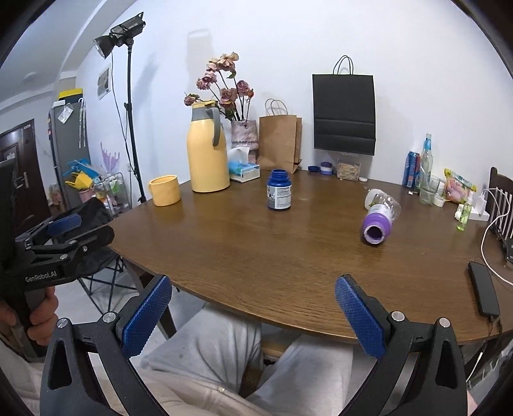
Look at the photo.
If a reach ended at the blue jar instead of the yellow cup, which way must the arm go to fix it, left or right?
left
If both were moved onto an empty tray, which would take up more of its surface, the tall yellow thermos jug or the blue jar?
the tall yellow thermos jug
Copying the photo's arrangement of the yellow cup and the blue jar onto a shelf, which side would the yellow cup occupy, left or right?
left
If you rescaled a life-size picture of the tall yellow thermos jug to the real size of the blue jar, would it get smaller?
yes
